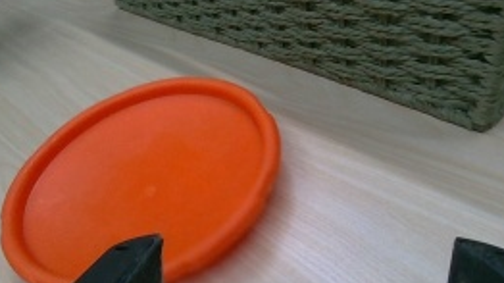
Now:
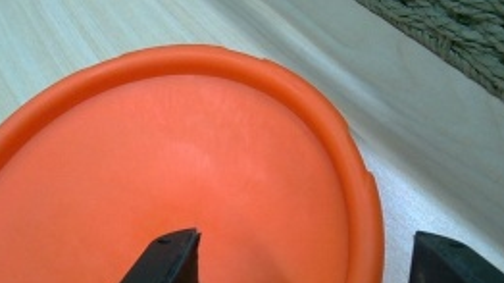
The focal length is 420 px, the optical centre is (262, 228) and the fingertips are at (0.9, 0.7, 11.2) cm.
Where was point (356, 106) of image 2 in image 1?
[268, 103]
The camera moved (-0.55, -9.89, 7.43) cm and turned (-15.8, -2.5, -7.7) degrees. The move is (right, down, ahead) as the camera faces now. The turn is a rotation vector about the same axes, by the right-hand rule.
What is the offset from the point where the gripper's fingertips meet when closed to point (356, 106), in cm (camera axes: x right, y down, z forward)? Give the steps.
Same point in image 1: (268, 103)
Lens distortion: small
Corrected for the turn = (268, 103) rotated by (15.8, 2.5, 7.7) degrees = (316, -35)
Disparity in y = -35 − 106 = -141 px
Pixels from centre = -35 − 228 = -263 px
Depth = (focal length × move down − pixels from centre × move ahead) / disparity = (420 × (-9.89) − (-263) × 7.43) / (-141) = (-4153.8 − (-1954.09)) / (-141) = -2199.71 / (-141) = 15.6 cm
Right of the camera = (x − centre x) × depth / focal length = (356 − 262) × 15.6 / 420 = 3.5 cm
Down from the camera = (y − centre y) × depth / focal length = (106 − 228) × 15.6 / 420 = -4.5 cm
Offset = (right, down, depth) − fingertips = (3.5, -4.5, 15.6) − (0.9, 0.7, 11.2) = (2.6, -5.2, 4.4) cm
Between the fingers? no
